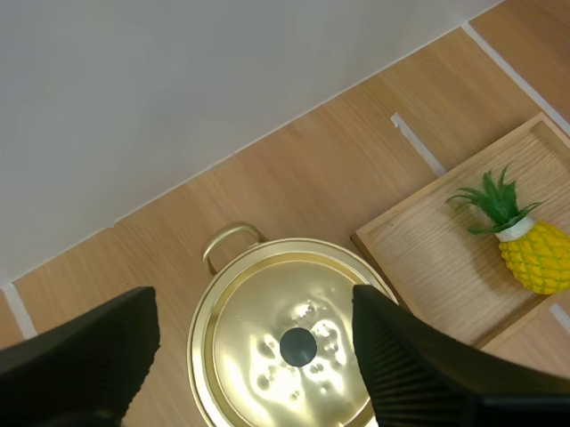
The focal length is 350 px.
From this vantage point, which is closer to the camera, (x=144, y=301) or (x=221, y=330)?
(x=144, y=301)

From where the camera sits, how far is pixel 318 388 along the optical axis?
258 mm

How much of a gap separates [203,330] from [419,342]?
0.229m

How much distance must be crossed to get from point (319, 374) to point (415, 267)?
15.4 centimetres

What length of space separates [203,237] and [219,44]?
199 mm

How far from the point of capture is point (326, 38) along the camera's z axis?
11.81 inches

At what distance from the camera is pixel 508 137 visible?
37.9cm

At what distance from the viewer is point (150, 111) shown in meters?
0.249

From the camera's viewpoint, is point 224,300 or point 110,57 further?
point 224,300

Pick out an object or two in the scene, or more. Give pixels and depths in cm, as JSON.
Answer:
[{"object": "pineapple", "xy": [534, 256], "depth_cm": 30.4}, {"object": "lid", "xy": [267, 342], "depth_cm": 26.6}]

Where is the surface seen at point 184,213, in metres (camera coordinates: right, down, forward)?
(-0.115, 0.000, 0.373)

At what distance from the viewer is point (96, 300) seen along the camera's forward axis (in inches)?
13.61

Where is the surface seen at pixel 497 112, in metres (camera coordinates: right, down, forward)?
(0.248, -0.121, 0.413)

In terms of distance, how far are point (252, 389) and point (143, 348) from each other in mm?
180

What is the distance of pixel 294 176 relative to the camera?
0.387m

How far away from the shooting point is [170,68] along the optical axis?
224mm

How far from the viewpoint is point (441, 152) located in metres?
0.397

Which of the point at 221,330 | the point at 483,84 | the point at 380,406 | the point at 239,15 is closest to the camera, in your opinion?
the point at 380,406
